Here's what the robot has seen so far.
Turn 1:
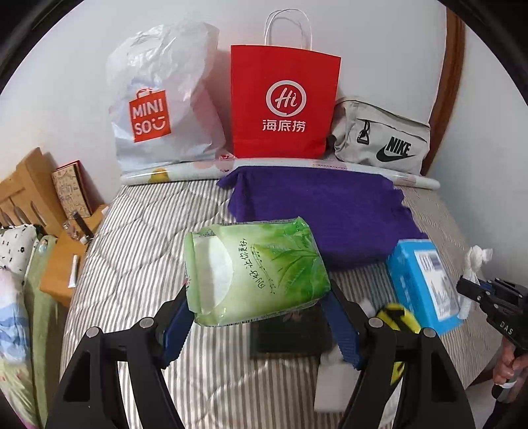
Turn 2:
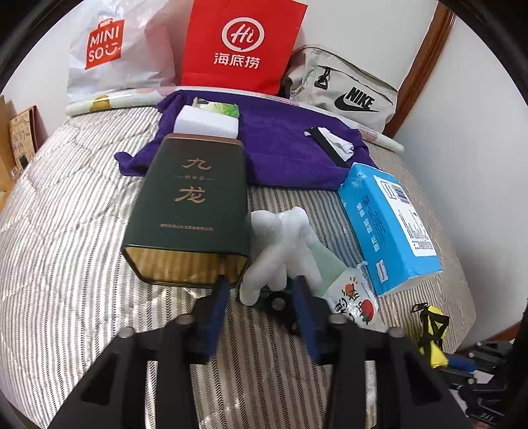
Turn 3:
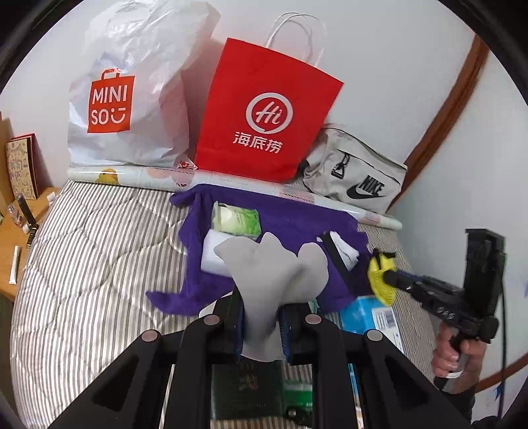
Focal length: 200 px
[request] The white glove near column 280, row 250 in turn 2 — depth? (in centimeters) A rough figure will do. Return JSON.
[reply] {"value_cm": 13}
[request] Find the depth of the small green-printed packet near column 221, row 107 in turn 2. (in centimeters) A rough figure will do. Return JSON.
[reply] {"value_cm": 27}
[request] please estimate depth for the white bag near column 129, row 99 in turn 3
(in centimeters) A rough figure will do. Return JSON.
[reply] {"value_cm": 20}
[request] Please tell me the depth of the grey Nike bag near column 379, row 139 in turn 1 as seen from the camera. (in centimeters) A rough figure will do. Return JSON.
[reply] {"value_cm": 41}
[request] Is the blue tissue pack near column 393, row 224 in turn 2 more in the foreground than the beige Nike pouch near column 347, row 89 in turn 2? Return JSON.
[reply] {"value": true}
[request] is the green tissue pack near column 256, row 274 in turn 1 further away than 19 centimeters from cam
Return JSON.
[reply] {"value": false}
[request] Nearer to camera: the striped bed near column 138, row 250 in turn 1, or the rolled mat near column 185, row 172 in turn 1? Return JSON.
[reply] {"value": "striped bed"}
